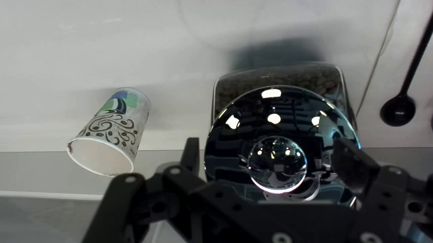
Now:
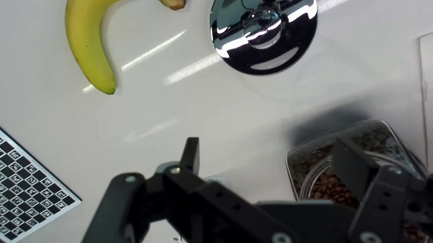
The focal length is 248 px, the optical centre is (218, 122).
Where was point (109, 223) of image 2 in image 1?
on the gripper
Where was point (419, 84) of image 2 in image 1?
[384, 32]
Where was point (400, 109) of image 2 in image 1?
[352, 58]
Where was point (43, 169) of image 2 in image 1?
out of view
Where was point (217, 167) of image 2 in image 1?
[134, 78]
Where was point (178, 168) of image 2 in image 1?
on the gripper
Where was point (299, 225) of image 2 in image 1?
on the gripper
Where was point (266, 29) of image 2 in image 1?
out of view
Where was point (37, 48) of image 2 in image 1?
out of view
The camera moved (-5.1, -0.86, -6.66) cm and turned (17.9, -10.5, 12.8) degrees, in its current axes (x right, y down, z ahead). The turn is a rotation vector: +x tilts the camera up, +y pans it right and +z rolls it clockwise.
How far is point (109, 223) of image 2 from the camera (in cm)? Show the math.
Same point in image 1: it moves with the camera, so can't triangulate
Depth ≈ 8.3 cm
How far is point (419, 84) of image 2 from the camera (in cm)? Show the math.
Same point in image 1: (384, 32)
Lens distortion: small
Without the rotation = (384, 32) rotated by (-17.9, 10.5, -12.8) degrees = (422, 66)
Disparity in y = 66 - 84 = -18 px
Pixels from centre = 66 - 122 = -56 px
Depth = (focal length · move down - pixels from centre · move ahead) / disparity = (248 · (-0.86) - (-56) · (-6.66)) / (-18) = (-213.28 - 372.96) / (-18) = -586.24 / (-18) = 32.6 cm
